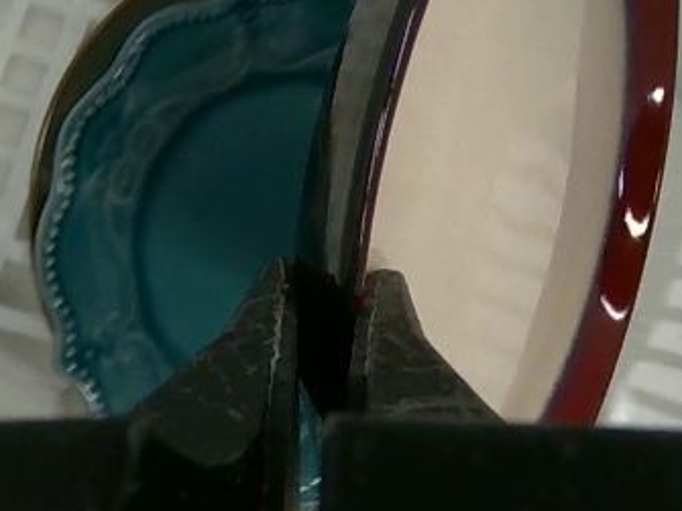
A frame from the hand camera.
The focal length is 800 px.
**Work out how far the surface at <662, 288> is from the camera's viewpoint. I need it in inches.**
15.0

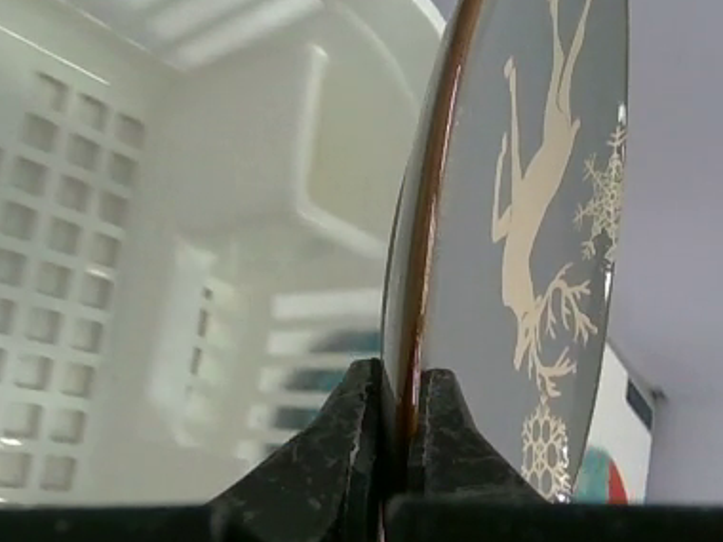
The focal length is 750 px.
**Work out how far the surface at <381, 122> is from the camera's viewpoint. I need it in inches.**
15.4

